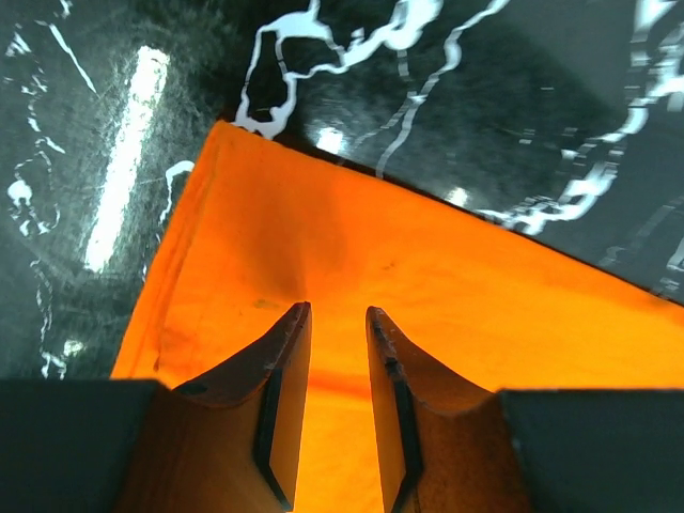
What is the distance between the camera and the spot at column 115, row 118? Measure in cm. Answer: 12.2
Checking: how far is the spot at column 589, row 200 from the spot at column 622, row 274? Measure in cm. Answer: 5.7
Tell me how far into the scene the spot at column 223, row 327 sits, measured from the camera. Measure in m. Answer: 0.161
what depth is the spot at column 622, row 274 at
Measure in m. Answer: 0.210
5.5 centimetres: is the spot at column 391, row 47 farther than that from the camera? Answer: yes
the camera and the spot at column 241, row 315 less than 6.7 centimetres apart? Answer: no
